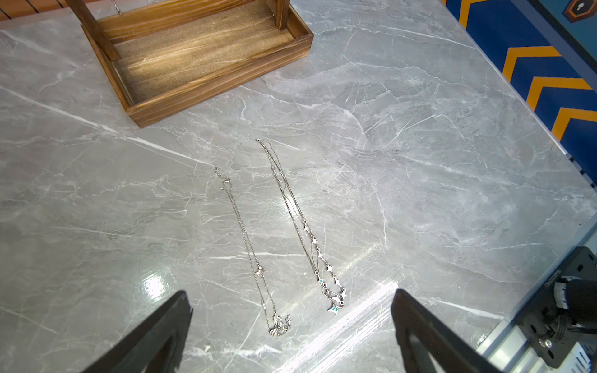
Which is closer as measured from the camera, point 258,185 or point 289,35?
point 258,185

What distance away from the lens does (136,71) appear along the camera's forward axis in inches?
12.48

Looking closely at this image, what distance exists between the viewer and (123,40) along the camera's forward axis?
1.064 feet

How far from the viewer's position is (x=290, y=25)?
0.373 metres

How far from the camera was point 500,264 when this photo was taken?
323 mm

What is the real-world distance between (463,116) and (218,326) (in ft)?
1.708

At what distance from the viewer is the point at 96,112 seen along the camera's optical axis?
29.2cm

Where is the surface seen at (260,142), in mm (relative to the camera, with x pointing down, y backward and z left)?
(-57, -316, 48)

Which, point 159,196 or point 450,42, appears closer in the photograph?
point 159,196

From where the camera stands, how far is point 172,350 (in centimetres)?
8.1

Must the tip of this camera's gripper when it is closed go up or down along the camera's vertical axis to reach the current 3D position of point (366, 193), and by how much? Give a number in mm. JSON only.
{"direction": "up", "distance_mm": 35}

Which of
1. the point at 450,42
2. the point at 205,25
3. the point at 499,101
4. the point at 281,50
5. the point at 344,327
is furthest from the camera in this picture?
the point at 450,42

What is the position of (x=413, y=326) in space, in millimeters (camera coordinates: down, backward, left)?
(52, -82, -47)

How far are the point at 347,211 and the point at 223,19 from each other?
0.377m

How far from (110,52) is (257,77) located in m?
0.211

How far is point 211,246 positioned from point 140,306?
95 mm

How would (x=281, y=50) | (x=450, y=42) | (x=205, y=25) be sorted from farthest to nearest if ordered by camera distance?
(x=450, y=42)
(x=205, y=25)
(x=281, y=50)

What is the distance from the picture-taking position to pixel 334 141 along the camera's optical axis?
338mm

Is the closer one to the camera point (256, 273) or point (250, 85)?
point (256, 273)

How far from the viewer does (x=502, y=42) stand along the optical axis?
48.6cm

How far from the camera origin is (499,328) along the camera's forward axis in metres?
0.295

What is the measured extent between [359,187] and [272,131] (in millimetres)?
158

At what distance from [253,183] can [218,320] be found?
0.163m

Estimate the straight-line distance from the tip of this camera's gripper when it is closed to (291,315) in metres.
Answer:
0.193

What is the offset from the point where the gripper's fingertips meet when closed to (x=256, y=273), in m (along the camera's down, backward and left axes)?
(0.057, -0.170, 0.045)

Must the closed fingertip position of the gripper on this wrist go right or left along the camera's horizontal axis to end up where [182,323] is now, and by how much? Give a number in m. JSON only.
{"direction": "left", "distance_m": 0.046}

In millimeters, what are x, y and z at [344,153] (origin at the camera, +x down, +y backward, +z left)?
(-45, -335, -84)
